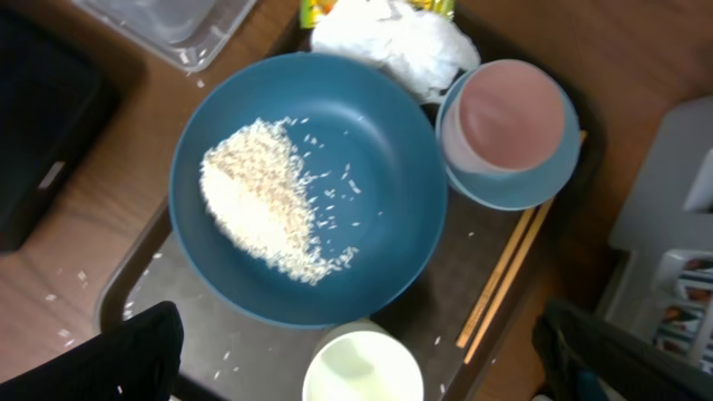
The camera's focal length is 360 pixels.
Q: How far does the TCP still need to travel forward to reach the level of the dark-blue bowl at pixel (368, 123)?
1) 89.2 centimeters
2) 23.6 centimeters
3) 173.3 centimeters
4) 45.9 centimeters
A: 2
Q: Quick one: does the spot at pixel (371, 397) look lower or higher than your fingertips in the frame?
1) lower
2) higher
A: 1
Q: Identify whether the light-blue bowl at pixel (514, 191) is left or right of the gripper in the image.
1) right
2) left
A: 1
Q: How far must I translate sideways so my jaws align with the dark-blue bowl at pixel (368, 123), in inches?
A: right 0.4 inches
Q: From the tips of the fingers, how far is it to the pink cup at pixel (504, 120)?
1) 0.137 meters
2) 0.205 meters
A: 2
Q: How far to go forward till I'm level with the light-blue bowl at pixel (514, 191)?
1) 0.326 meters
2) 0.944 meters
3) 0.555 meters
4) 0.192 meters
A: 4
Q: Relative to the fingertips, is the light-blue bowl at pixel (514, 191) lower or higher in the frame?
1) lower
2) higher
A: 2
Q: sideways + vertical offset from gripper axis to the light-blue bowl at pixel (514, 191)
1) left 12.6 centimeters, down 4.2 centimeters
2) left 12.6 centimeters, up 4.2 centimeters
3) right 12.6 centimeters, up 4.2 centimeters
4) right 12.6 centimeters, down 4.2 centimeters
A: 4
